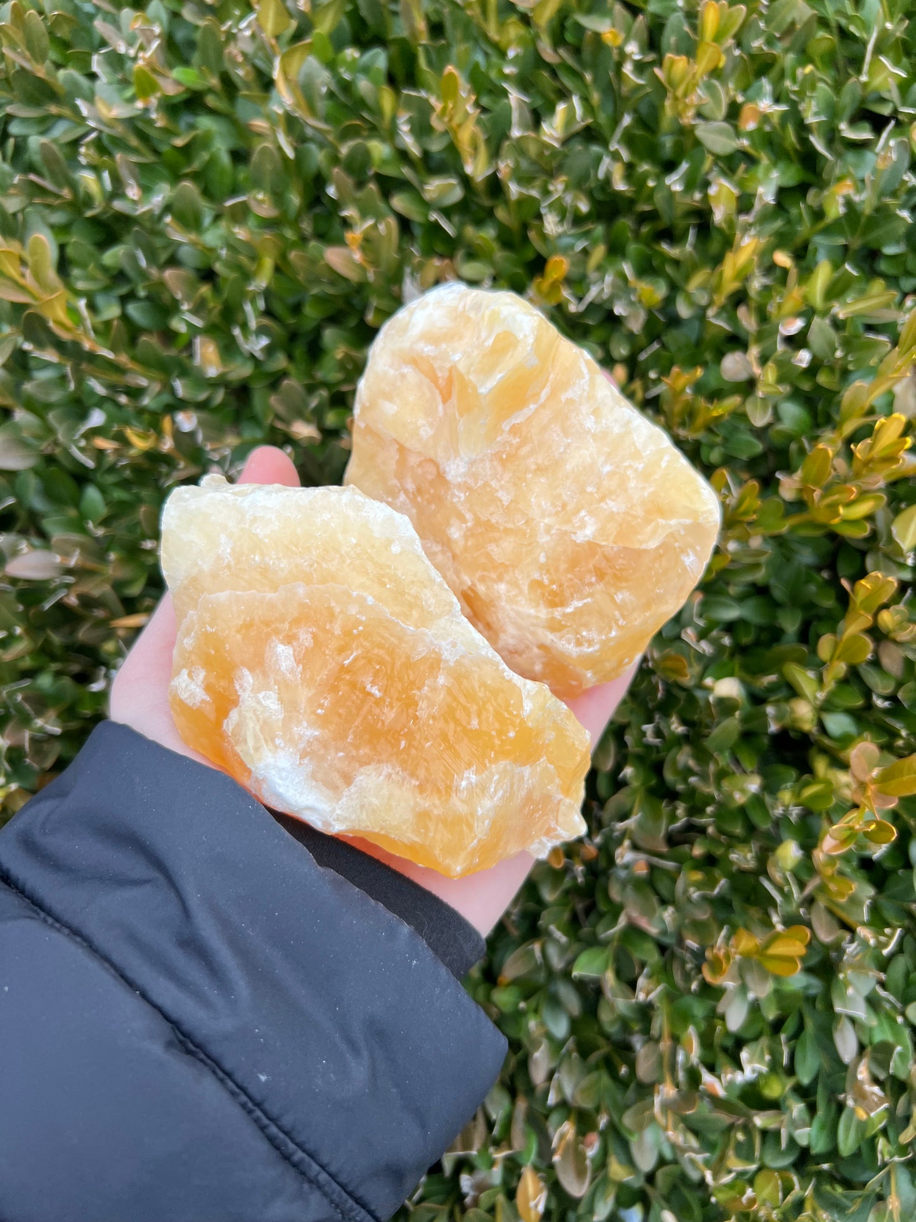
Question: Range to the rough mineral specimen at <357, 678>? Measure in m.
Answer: 0.223m.

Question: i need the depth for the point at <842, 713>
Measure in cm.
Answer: 25.3cm.

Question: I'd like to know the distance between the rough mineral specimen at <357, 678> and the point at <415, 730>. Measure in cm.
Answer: 1.5cm.

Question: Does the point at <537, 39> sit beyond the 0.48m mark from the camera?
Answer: No.

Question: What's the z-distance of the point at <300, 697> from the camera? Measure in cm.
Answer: 22.5cm.

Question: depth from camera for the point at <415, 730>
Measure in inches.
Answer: 8.8in.

